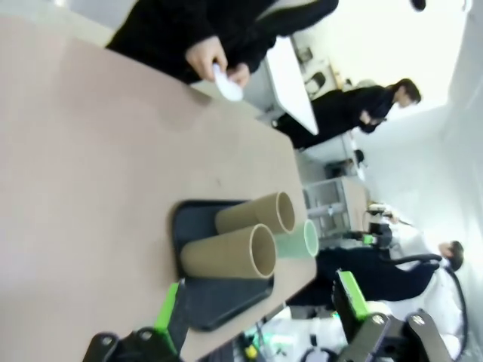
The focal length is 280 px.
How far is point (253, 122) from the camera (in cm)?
89.4
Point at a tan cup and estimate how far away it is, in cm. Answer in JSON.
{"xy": [244, 253], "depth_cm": 40.4}
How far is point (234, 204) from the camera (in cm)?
67.1
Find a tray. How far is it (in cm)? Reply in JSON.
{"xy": [216, 301], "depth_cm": 53.6}
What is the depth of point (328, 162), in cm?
492.2
